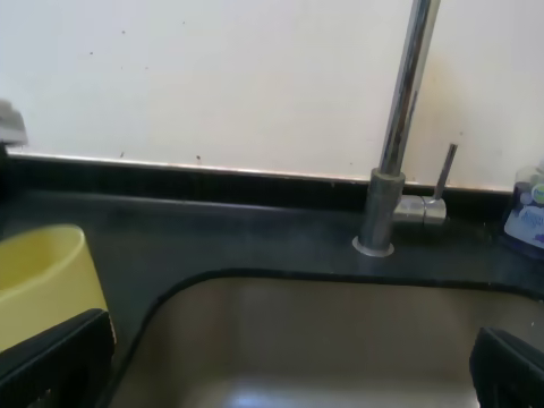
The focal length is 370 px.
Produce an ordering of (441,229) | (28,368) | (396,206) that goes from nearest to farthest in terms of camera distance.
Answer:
1. (28,368)
2. (396,206)
3. (441,229)

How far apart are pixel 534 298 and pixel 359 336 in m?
0.19

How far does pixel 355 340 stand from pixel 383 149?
0.707 feet

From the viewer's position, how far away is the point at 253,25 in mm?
431

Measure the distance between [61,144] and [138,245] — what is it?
199 mm

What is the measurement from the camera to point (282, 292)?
1.292 ft

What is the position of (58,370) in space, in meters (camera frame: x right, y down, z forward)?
(-0.043, 0.034, 0.077)

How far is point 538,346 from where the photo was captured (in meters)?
0.37

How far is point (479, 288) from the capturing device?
1.269 ft

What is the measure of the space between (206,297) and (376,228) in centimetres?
19.6

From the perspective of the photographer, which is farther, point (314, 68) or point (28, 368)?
point (314, 68)

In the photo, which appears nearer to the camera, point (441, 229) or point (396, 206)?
point (396, 206)

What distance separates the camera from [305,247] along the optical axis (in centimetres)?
42.8

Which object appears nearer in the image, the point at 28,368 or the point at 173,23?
the point at 28,368

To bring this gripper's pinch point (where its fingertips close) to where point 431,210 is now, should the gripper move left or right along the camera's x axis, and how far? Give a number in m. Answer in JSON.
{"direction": "right", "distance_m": 0.170}

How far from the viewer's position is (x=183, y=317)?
36.5 centimetres

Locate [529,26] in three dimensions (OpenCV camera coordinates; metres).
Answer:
(0.303, -0.208, 0.419)

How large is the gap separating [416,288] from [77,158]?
0.46 meters

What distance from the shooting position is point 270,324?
409 mm

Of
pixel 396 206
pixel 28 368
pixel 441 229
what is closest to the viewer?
pixel 28 368

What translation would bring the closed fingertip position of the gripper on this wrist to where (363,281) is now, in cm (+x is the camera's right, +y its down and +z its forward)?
(9.1, 4.6, 28.8)

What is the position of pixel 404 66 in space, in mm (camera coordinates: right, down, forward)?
(122, -127, 337)

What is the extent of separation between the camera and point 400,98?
347 mm

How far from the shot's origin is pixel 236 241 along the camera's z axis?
1.419 ft

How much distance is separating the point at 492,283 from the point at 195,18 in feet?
1.46

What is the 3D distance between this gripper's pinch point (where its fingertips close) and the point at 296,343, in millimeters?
344

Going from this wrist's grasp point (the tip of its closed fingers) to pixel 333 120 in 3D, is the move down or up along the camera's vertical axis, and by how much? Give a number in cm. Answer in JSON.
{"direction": "up", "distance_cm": 14.2}
